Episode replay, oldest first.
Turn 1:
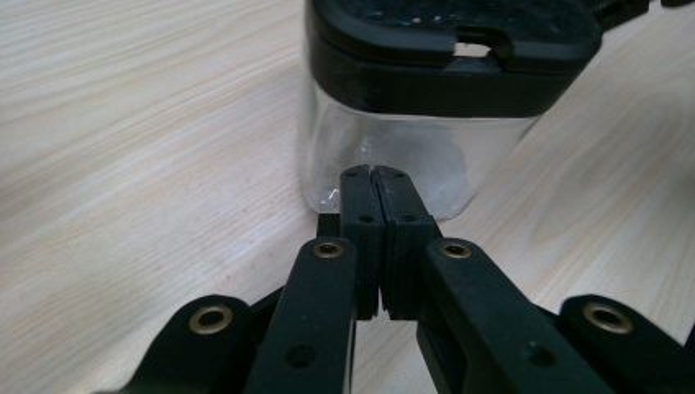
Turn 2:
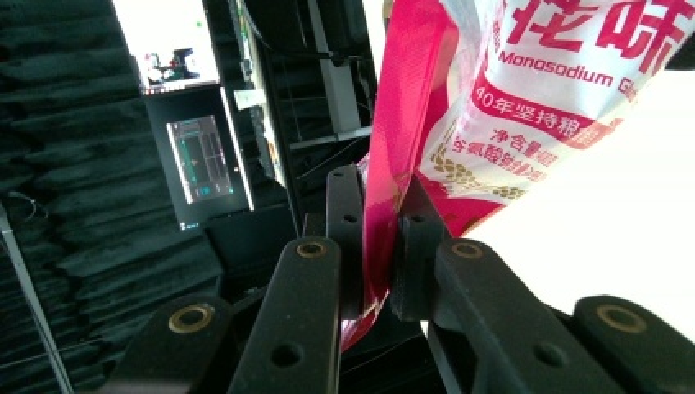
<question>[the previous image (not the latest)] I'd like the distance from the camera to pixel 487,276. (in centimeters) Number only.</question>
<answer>7</answer>
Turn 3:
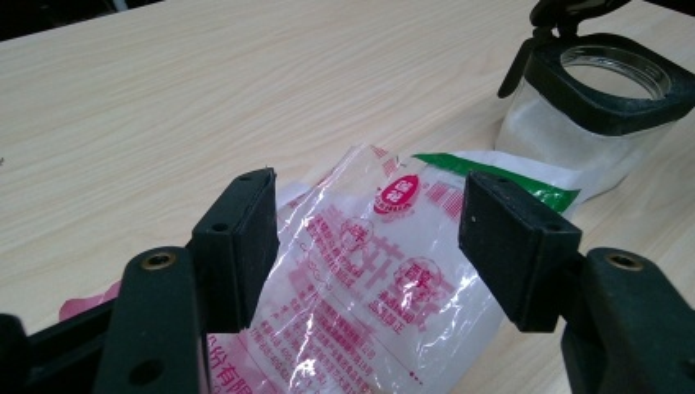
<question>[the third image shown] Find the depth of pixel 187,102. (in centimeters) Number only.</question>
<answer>31</answer>
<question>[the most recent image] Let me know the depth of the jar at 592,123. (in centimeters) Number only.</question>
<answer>19</answer>
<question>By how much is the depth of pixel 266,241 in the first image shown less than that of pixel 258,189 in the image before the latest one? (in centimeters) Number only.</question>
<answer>156</answer>
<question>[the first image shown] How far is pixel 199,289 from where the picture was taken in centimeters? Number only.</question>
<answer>13</answer>
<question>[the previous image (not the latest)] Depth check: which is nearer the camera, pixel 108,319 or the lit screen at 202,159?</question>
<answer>lit screen at 202,159</answer>
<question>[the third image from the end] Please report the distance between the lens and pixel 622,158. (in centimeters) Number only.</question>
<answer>19</answer>
